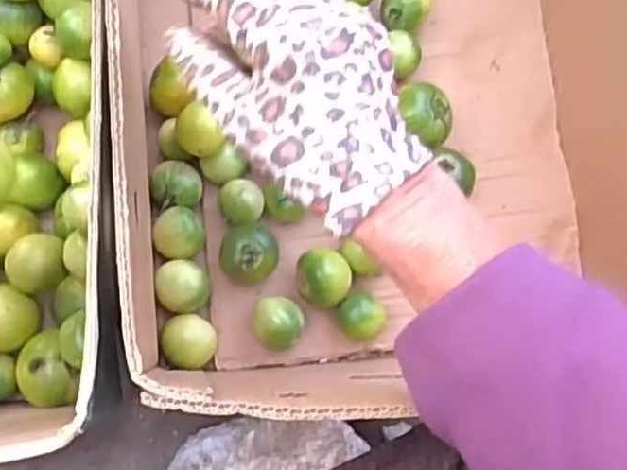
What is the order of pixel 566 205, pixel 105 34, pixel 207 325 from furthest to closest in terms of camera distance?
pixel 566 205, pixel 207 325, pixel 105 34

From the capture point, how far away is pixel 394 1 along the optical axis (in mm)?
553

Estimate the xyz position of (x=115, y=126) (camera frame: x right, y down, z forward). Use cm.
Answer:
(-9.3, -5.1, 31.6)

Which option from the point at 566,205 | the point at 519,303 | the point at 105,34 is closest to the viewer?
the point at 519,303

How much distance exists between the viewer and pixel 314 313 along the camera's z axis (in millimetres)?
519

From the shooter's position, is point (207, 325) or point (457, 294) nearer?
point (457, 294)

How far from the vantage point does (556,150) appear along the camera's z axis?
582mm

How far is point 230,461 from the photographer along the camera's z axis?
453mm

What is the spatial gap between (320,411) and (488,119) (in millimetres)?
351

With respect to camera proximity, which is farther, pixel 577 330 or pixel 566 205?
pixel 566 205

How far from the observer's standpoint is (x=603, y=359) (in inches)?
10.86

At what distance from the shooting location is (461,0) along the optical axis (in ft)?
1.937

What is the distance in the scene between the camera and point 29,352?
1.448ft

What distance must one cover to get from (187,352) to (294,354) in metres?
0.082

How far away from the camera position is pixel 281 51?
0.273 m

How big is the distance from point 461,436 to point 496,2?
0.420 metres

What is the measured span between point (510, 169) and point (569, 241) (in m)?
0.073

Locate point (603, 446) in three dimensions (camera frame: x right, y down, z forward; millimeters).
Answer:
(109, 80, 269)

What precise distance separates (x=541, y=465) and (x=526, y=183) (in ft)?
1.083

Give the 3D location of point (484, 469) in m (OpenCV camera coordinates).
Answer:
(0.072, 0.099, 0.297)

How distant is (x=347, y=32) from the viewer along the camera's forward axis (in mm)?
284

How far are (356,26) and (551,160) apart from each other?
34.1 centimetres

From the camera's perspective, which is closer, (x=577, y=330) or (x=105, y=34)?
(x=577, y=330)
